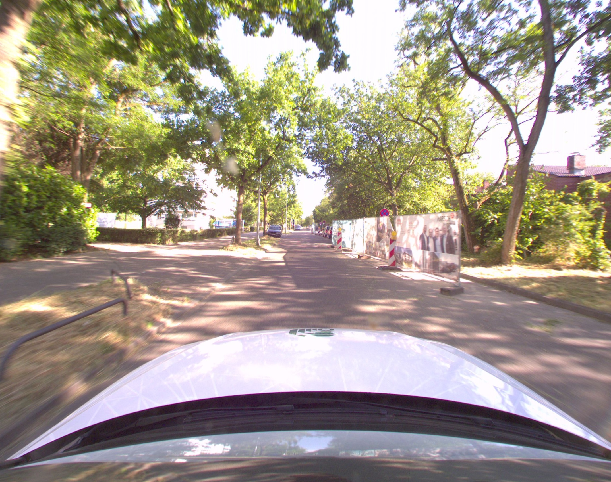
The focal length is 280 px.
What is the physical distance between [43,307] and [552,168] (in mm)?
36540

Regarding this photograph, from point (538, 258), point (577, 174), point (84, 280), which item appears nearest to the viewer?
point (84, 280)

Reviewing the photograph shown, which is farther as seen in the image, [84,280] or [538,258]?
[538,258]

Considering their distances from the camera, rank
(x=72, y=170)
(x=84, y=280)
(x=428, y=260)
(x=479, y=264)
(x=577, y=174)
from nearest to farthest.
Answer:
(x=84, y=280)
(x=428, y=260)
(x=479, y=264)
(x=72, y=170)
(x=577, y=174)

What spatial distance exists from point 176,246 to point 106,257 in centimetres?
586

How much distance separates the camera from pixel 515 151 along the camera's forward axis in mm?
9236

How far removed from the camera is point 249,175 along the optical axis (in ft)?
58.1

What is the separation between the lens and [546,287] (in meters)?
6.86

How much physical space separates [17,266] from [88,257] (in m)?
2.24

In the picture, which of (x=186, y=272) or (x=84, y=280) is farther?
(x=186, y=272)

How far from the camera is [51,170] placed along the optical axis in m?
10.1

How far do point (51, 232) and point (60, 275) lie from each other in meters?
3.59

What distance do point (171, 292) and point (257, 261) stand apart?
620cm

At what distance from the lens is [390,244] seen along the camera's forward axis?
10170mm

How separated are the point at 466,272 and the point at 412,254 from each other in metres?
2.10

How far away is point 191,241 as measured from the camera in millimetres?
21436

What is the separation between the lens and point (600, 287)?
6.79m

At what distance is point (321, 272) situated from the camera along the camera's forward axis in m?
9.18

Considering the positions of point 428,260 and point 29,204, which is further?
point 29,204

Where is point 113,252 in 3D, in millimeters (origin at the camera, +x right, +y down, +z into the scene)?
(-8076, 461, 11713)

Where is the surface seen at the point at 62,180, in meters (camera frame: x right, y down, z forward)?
(-9.15, -2.28, 10.36)

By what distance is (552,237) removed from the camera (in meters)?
10.5

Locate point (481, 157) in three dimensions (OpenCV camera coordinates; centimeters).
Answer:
(1319, -619, 2012)
